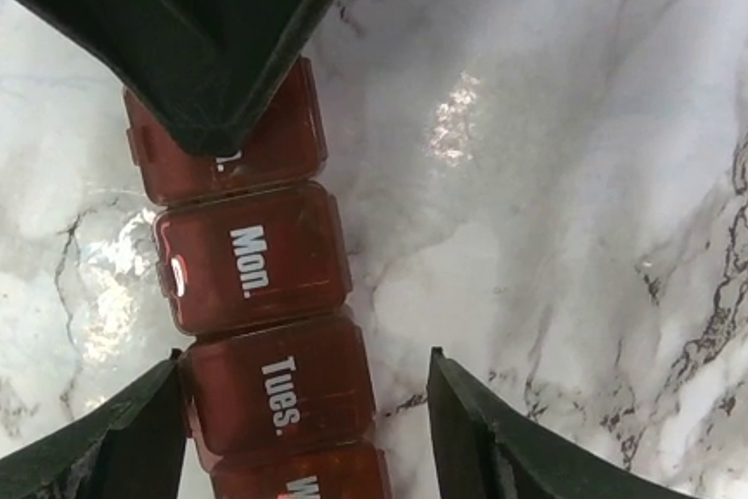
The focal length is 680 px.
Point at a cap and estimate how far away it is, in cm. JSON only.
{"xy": [251, 259], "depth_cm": 14.4}
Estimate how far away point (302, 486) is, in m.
0.152
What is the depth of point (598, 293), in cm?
16.5
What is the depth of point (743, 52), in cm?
15.4
